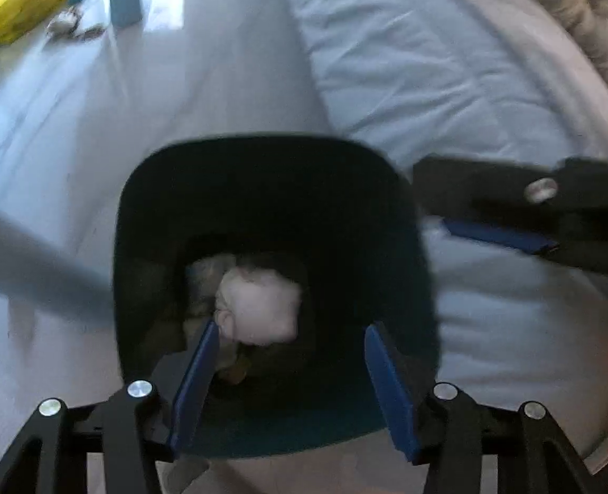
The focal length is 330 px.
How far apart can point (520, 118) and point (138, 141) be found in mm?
543

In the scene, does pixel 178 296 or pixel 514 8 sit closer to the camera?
pixel 514 8

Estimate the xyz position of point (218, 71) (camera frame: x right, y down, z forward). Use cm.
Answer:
(-16.9, -35.5, 57.3)

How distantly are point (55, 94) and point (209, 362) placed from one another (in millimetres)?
679

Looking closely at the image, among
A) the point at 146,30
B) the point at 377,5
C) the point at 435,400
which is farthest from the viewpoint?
the point at 146,30

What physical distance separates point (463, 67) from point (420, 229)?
5.17 inches

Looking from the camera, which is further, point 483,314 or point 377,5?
point 377,5

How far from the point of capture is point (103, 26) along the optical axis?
20.62 inches

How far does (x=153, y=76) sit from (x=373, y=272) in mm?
557

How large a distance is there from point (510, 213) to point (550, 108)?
0.155 metres

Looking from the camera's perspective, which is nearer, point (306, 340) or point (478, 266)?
point (478, 266)

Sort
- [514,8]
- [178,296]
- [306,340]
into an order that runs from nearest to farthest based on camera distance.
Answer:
1. [514,8]
2. [178,296]
3. [306,340]

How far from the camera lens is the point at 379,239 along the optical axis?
0.287 metres

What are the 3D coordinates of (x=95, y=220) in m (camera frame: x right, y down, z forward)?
(-0.325, -0.042, 0.432)

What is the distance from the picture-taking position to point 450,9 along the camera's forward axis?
0.189 meters

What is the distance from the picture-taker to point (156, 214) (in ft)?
0.792

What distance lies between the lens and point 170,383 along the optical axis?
0.077 meters

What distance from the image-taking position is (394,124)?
0.262m

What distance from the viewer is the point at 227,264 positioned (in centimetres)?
41.9

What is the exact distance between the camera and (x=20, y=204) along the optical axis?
392mm

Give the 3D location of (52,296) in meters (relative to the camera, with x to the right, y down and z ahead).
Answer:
(-0.226, 0.045, 0.226)

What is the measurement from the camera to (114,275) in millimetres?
178

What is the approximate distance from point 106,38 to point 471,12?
0.731m
